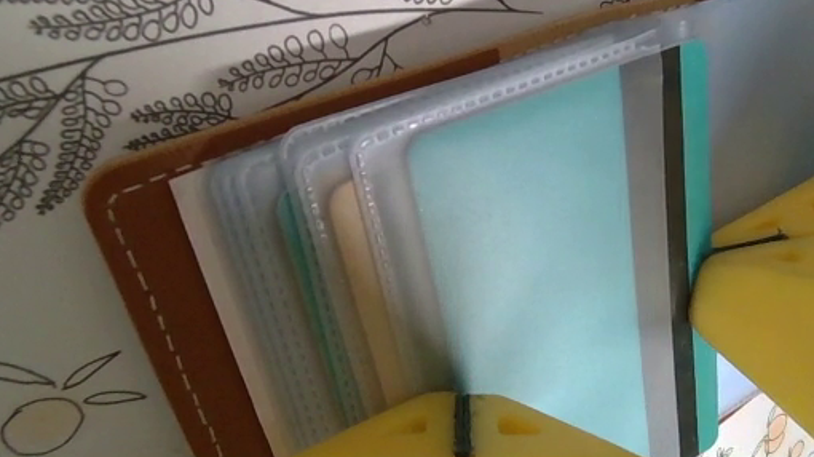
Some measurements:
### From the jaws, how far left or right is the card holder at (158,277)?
left by 1.5 in

